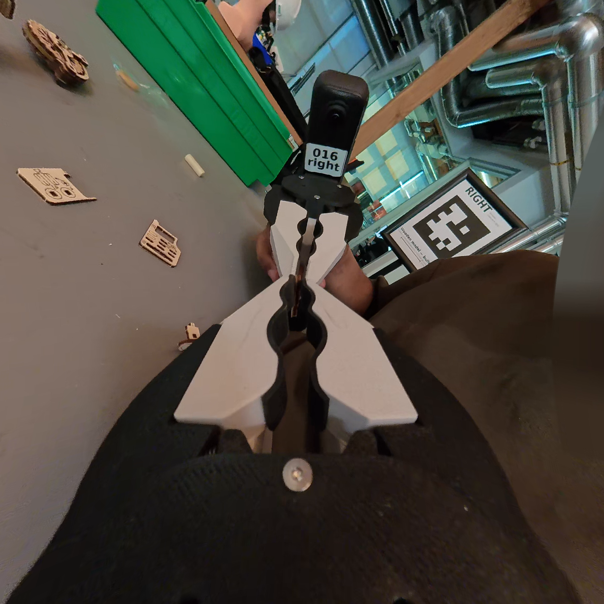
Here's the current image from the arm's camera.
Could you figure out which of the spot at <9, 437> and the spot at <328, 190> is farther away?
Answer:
The spot at <328, 190> is further.
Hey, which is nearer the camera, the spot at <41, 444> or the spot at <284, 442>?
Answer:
The spot at <41, 444> is the nearer one.
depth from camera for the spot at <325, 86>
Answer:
The depth is 19.4 cm.
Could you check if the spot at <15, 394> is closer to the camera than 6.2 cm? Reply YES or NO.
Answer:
NO
